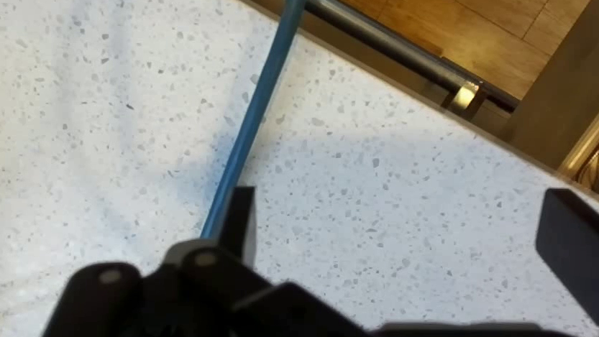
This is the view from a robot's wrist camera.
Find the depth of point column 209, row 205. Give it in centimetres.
28.4 centimetres
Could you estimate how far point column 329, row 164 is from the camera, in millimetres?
273 millimetres
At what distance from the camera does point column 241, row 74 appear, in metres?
0.259 metres
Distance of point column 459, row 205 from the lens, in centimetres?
27.9 centimetres
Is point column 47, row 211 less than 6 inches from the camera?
nope
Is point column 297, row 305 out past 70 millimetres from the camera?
yep
